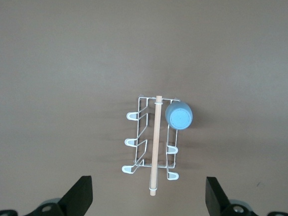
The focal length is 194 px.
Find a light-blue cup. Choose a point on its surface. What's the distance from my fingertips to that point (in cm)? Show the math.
Where the fingertips would meet: at (148, 188), depth ~ 16.4 cm
Light-blue cup: at (179, 116), depth ~ 47.0 cm
Ahead = object depth - fingertip depth = 47.0 - 16.4 = 30.6 cm
Right of the fingertips ~ 5.6 cm
Down from the fingertips ~ -5.8 cm
Distance = sqrt(ahead**2 + right**2 + down**2) = sqrt(30.6**2 + 5.6**2 + (-5.8)**2) = 31.6 cm
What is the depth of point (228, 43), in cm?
60.3
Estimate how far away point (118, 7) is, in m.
0.592
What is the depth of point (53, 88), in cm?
62.4
